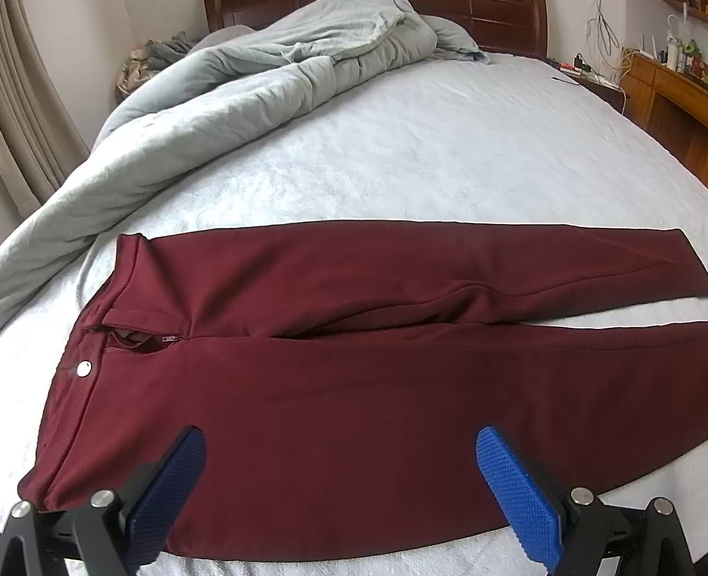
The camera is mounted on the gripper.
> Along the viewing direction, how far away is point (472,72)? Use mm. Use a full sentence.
Seen from the camera, point (472,72) lies at a depth of 978 millimeters.
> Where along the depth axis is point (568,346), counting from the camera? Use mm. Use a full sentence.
Seen from the camera, point (568,346) lies at a depth of 262 millimeters.
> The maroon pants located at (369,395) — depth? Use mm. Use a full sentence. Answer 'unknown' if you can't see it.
The maroon pants located at (369,395) appear at a camera distance of 242 millimeters.
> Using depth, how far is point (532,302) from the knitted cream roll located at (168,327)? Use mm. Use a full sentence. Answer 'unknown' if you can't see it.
unknown
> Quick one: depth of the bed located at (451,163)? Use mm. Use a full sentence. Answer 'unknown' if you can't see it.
The image puts the bed located at (451,163) at a depth of 539 millimeters.
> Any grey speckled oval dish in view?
no
